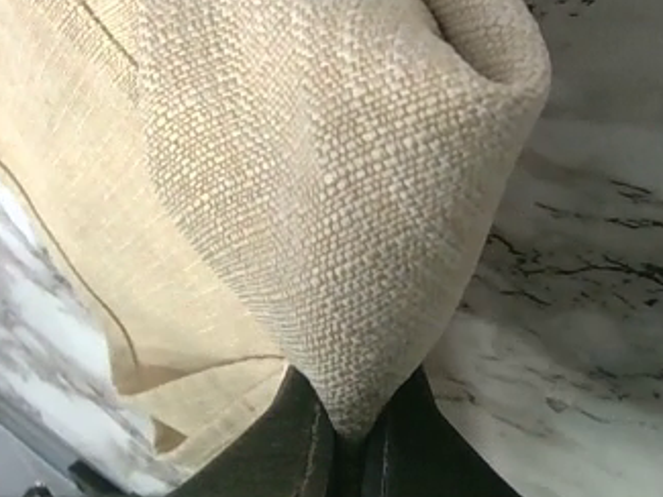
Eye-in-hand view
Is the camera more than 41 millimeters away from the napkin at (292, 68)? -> yes
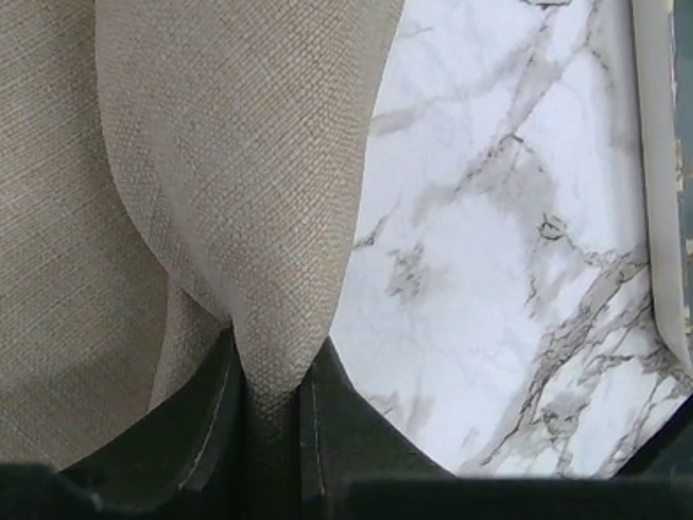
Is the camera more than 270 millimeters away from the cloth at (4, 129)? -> no
